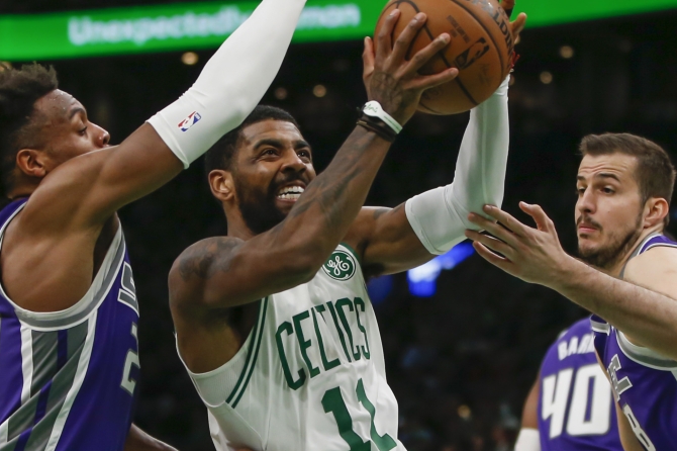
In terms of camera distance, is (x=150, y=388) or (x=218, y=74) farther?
(x=150, y=388)

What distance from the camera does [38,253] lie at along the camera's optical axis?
293 cm

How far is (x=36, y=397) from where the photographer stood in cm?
293

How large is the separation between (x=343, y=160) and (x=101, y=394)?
96 centimetres

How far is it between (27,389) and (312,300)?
952mm

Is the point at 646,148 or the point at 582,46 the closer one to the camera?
the point at 646,148

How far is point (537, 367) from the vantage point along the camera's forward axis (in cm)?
1601

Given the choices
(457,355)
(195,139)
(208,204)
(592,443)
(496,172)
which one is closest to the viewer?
(195,139)

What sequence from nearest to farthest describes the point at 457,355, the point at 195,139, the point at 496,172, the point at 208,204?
1. the point at 195,139
2. the point at 496,172
3. the point at 457,355
4. the point at 208,204

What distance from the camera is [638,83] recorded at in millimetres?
20397

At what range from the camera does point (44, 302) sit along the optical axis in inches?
115

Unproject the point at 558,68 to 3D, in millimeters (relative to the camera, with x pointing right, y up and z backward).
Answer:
(4495, 3213, -21467)

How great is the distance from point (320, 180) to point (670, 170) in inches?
63.7

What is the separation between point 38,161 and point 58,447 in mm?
876

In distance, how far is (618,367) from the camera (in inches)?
139

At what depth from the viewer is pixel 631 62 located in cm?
2052

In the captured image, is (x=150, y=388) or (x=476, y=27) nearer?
(x=476, y=27)

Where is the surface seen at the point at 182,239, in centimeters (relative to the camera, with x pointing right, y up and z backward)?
(-297, -26, -2010)

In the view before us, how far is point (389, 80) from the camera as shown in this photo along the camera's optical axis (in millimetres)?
3012

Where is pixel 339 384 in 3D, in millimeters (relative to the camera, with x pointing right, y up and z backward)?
(2, -501, -3314)

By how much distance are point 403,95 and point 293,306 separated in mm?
825

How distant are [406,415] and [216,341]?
1284 centimetres

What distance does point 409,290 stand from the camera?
20.6 meters
